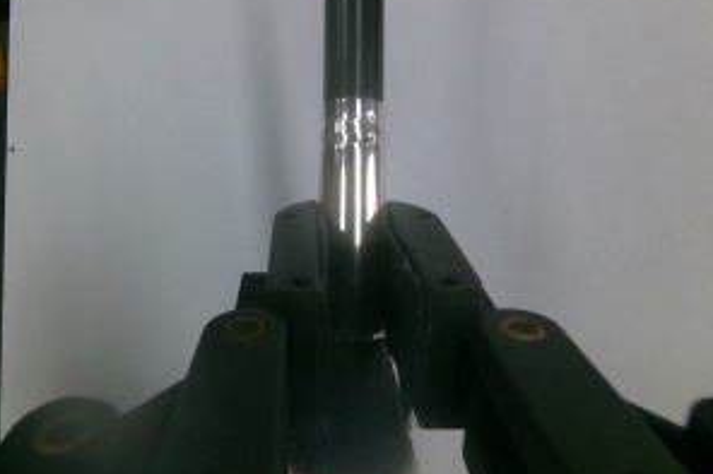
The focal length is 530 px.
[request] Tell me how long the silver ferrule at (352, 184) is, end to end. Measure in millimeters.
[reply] 23
